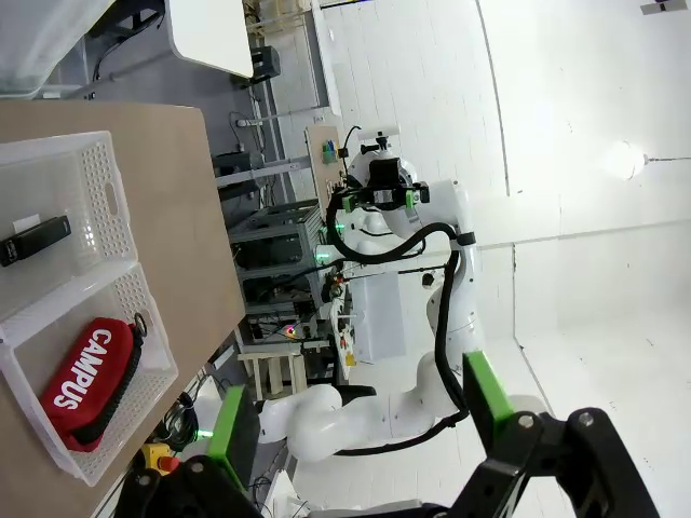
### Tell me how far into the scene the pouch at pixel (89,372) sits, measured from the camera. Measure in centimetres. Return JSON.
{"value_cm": 44.6}

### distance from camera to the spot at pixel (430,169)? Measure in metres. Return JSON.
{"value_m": 4.238}

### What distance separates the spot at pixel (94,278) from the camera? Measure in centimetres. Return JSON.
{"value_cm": 48.5}

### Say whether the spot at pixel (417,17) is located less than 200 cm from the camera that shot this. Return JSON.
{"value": false}

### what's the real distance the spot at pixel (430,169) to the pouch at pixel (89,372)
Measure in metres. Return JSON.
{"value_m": 4.187}

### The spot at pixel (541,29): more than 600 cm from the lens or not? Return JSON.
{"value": false}

